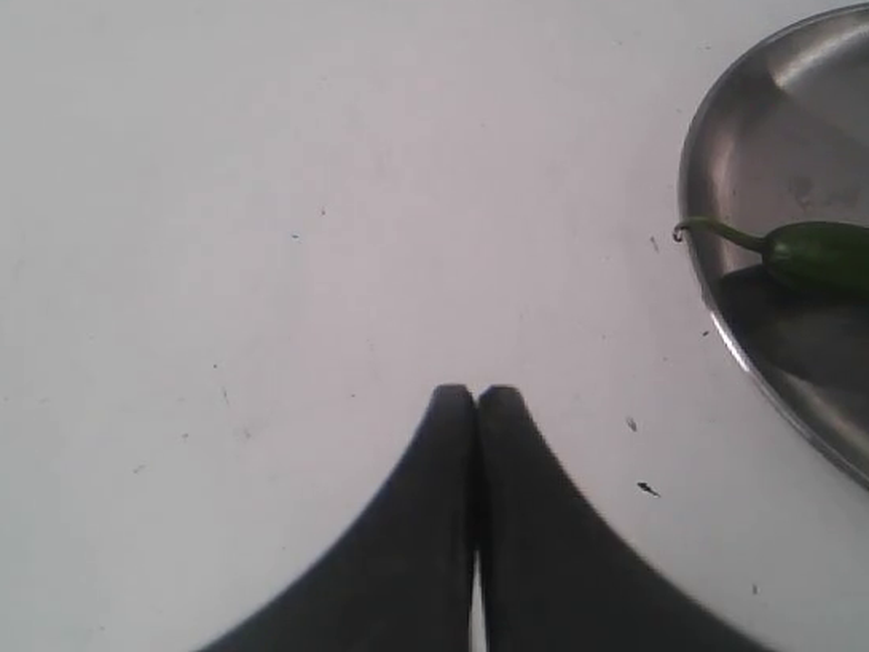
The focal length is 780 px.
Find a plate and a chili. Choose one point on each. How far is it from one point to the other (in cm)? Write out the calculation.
Plate: pixel (756, 94), depth ≈ 33.9 cm
Chili: pixel (868, 267), depth ≈ 27.7 cm
Difference across the image ≈ 7.3 cm
Depth difference = 33.9 − 27.7 = 6.2 cm
Total distance = √(difference across the image² + depth difference²) = √(7.3² + 6.2²) = 9.6 cm
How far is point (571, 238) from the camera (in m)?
0.32
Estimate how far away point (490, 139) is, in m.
0.35
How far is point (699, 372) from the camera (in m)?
0.28
